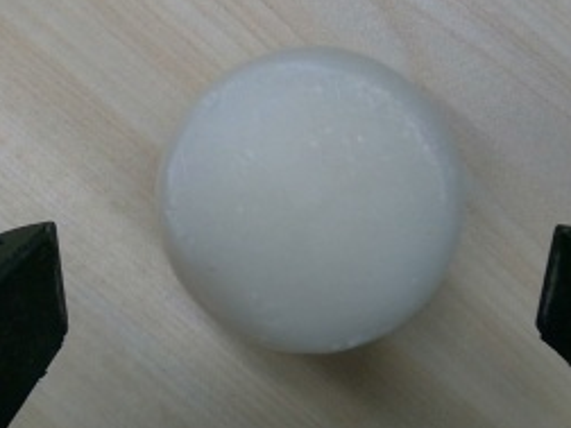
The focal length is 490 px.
the round white soap bar width across: 5.8 cm
